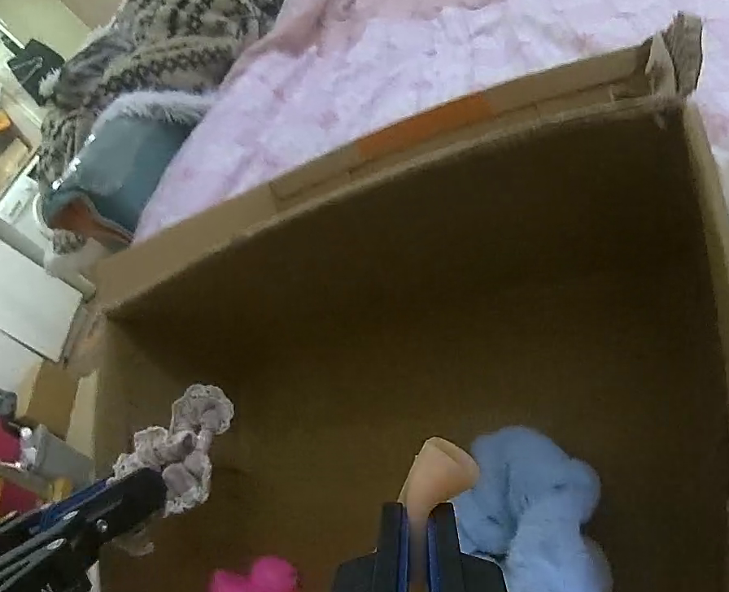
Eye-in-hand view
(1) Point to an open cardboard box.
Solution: [422, 252]
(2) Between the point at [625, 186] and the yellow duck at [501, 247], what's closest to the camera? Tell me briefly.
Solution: No yellow duck in view, so I can't say.
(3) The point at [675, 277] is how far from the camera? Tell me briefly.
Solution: Close to 7.0 inches.
